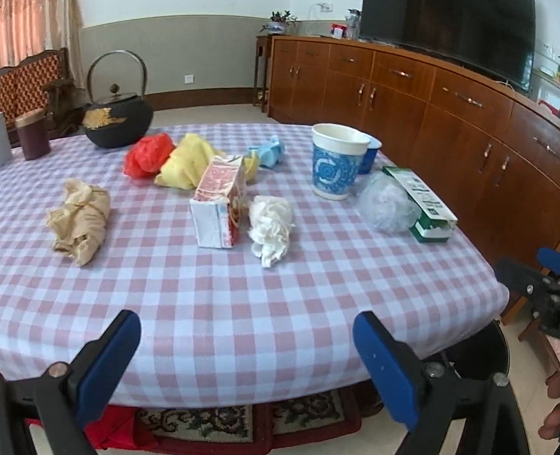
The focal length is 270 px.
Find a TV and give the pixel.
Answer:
(450, 13)

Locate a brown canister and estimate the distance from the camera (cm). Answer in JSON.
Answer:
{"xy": [31, 136], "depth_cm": 35.4}

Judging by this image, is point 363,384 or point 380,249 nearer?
point 380,249

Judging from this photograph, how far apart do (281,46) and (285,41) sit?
0.244 ft

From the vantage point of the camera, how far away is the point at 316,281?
23.2cm

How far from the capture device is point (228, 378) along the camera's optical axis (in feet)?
0.555

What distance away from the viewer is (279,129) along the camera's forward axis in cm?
56.4

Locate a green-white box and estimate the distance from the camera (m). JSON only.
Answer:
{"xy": [425, 207], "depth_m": 0.293}

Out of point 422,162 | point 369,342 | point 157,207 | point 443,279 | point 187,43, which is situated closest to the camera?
point 369,342

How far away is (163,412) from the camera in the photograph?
37.7cm

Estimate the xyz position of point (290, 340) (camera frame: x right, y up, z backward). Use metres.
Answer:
(0.009, -0.081, -0.184)

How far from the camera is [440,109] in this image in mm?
914

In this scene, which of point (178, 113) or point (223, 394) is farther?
point (178, 113)

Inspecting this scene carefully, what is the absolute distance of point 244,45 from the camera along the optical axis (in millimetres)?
2228

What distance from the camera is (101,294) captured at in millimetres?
185

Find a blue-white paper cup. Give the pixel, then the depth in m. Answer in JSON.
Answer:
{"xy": [333, 163], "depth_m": 0.312}

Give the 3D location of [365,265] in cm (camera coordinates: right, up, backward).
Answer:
(8.5, -3.7, -25.6)

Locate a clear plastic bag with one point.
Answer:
(386, 205)

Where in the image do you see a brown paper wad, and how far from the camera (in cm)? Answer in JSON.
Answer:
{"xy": [79, 220], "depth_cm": 20.9}

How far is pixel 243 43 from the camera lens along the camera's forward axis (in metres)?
2.211

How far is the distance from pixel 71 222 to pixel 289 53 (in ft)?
6.777

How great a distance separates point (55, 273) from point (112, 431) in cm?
34.2

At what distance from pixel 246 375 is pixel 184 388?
49mm
